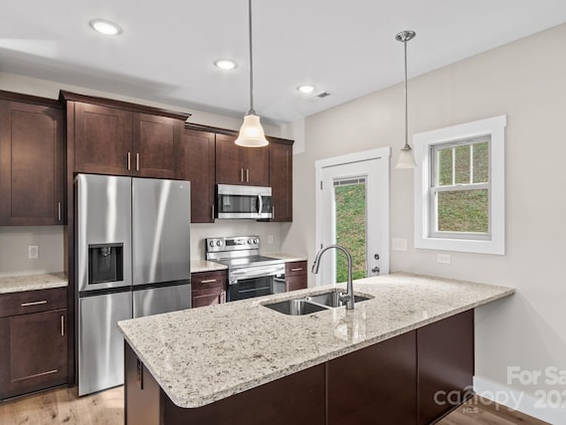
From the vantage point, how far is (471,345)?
2773mm

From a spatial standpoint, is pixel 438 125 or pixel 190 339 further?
pixel 438 125

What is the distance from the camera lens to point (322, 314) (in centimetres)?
199

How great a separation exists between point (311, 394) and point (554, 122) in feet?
7.68

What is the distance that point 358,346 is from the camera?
155cm

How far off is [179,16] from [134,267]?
201cm

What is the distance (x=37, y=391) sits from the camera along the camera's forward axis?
288 cm

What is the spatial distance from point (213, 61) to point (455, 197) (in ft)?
7.63

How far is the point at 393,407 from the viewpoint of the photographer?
2.05m

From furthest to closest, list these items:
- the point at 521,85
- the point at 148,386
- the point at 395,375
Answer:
the point at 521,85 > the point at 395,375 > the point at 148,386

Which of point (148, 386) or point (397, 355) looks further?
point (397, 355)

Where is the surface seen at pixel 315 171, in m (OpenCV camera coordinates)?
(0.40, -0.49, 4.28)

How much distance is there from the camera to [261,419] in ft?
5.00

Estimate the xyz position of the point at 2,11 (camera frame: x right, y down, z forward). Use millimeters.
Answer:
(-1726, -1238, 2230)

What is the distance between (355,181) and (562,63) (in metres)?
1.93

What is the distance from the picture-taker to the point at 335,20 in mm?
2299

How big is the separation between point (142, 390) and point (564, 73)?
10.2ft

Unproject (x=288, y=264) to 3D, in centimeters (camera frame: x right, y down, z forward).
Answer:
(7, 62, 425)

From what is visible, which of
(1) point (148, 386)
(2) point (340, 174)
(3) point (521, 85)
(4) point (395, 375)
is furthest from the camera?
(2) point (340, 174)

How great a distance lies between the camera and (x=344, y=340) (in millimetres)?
1567

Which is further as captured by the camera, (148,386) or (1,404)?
(1,404)

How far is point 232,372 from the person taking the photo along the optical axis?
1.27m

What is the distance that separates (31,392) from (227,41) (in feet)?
10.2
